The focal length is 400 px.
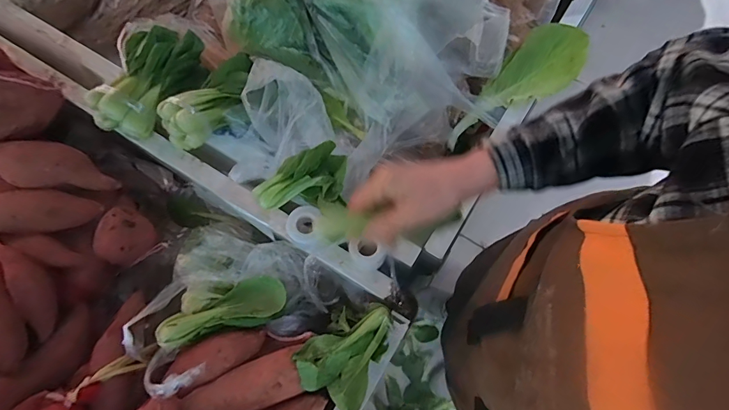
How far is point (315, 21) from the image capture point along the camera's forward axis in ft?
1.914

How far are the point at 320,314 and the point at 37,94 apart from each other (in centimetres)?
53.8

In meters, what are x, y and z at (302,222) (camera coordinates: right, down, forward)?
(-0.084, 0.024, 0.538)

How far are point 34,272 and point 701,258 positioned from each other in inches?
28.16

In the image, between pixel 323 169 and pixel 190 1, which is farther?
pixel 190 1

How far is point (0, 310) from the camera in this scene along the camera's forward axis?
1.650ft

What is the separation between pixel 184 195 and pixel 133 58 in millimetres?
223

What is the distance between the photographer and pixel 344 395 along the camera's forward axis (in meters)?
0.481

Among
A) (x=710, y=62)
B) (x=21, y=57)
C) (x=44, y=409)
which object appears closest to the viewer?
(x=710, y=62)

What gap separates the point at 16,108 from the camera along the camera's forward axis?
598mm

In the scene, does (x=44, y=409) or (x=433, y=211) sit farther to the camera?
(x=44, y=409)

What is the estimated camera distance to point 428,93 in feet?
1.952

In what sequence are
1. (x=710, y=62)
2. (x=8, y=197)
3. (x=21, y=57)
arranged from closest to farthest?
1. (x=710, y=62)
2. (x=8, y=197)
3. (x=21, y=57)

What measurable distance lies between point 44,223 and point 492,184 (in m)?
0.616

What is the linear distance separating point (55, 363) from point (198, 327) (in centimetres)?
20.1

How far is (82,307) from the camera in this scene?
0.588m

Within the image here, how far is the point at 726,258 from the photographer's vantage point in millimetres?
180

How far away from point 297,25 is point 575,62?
40.4cm

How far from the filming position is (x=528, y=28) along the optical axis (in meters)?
0.637

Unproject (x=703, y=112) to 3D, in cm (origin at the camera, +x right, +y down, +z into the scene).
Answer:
(19.5, -5.3, 23.1)

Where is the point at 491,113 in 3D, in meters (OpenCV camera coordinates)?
(0.198, -0.142, 0.624)

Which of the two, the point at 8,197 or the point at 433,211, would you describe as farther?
the point at 8,197

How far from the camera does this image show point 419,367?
4.267 feet
